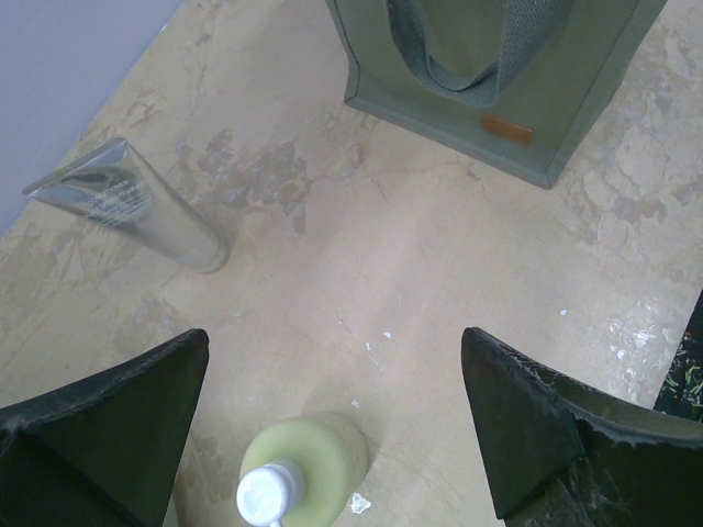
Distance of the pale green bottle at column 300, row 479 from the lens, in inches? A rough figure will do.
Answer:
10 in
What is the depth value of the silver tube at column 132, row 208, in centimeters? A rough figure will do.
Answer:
33 cm
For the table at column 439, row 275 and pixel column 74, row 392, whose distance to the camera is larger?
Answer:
the table at column 439, row 275
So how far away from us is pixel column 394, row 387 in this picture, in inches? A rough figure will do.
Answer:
16 in
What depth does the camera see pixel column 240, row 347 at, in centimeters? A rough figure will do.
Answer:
43 cm
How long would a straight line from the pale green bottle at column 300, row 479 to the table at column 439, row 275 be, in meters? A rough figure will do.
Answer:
0.24 m
